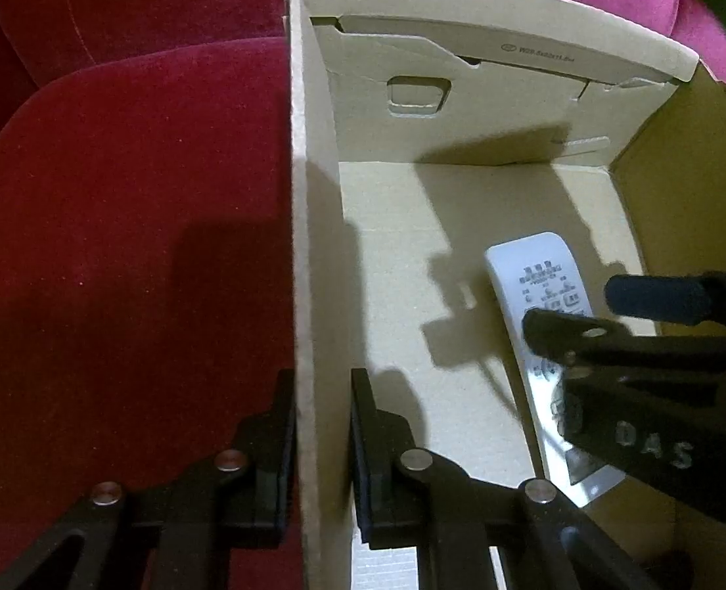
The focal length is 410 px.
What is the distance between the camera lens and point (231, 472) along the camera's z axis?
7.2cm

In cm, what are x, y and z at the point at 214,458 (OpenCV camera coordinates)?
(-3.0, 3.4, 7.5)

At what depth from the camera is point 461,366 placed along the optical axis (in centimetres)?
18.7

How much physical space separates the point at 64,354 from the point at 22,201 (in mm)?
126

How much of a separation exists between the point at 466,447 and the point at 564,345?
7.4 cm

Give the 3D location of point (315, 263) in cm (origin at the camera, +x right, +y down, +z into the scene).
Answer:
(-1.0, -0.7, 8.3)

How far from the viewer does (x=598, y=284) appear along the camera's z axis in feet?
0.684

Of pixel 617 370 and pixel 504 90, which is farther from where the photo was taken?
pixel 504 90

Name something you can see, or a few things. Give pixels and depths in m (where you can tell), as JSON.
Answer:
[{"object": "open cardboard box", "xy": [318, 192]}, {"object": "deep pink velvet sofa", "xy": [115, 283], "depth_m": 0.186}]

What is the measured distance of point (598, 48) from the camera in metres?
0.139

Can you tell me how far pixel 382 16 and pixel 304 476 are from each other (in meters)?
0.154

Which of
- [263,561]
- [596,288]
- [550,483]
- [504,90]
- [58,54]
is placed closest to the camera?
[550,483]

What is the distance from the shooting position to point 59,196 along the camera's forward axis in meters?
0.203

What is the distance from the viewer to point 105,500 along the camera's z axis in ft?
0.192

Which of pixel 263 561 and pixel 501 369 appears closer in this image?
pixel 263 561

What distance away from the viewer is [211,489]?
0.067 meters

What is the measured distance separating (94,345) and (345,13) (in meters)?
0.193

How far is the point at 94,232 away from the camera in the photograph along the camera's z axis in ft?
0.643
